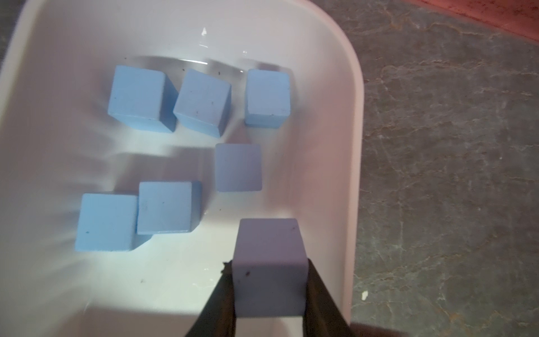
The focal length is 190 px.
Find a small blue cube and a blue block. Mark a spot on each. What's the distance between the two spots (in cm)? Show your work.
Small blue cube: pixel (268, 84), depth ≈ 13.1 cm
Blue block: pixel (143, 94), depth ≈ 11.6 cm
Difference in the image plane ≈ 7.8 cm
Depth difference = 13.1 − 11.6 = 1.5 cm
Straight-line distance = √(difference in the image plane² + depth difference²) = √(7.8² + 1.5²) = 7.9 cm
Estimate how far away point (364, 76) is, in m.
0.186
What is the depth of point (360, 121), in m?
0.103
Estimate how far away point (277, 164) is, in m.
0.159
